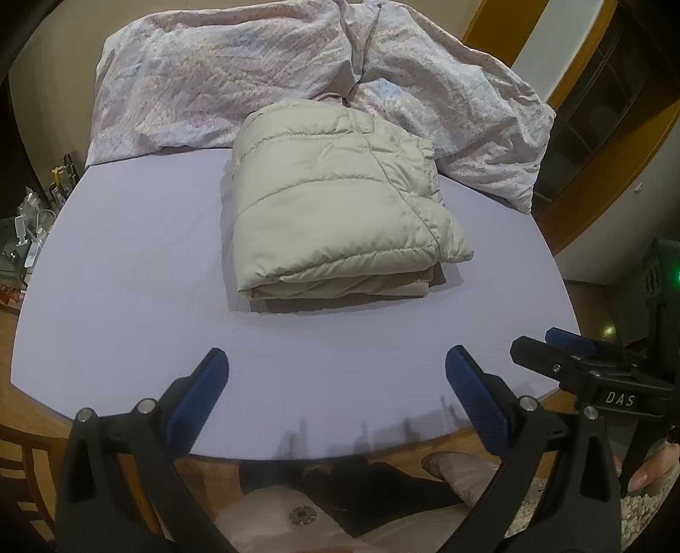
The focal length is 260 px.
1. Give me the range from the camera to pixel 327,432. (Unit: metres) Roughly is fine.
about 0.25 m
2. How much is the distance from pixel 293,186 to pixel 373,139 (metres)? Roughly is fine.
about 0.15 m
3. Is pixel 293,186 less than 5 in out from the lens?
no
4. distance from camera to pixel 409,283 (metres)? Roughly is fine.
about 0.34 m
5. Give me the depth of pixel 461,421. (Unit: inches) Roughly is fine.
about 11 in
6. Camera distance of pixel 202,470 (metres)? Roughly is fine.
about 0.67 m
